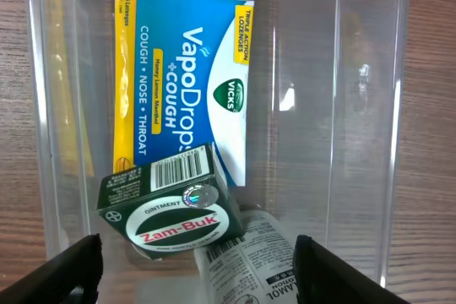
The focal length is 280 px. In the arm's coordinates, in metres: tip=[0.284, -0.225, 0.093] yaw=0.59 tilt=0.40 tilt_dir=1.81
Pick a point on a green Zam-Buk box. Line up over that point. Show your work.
Green Zam-Buk box: at (168, 205)
Spot straight below the gripper: (186, 216)
Offset right in the picture ≈ -0.009 m
Offset up in the picture ≈ 0.006 m
Picture right, in the arm's axes = (cos(yaw), sin(yaw)) = (cos(0.59), sin(0.59)) = (0.831, 0.556)
Picture up, in the arm's axes = (-sin(yaw), cos(yaw)) = (-0.556, 0.831)
Move = offset right · picture right + offset up · picture up = -0.009 · (0.831, 0.556) + 0.006 · (-0.556, 0.831) = (-0.011, 0.000) m
Target = tip + move = (0.284, -0.225) + (-0.011, 0.000) = (0.273, -0.225) m
Length of the move = √((-0.011)² + 0.000²) = 0.011 m
Lined up to begin with (within 0.02 m)? 0.011 < 0.02, so yes
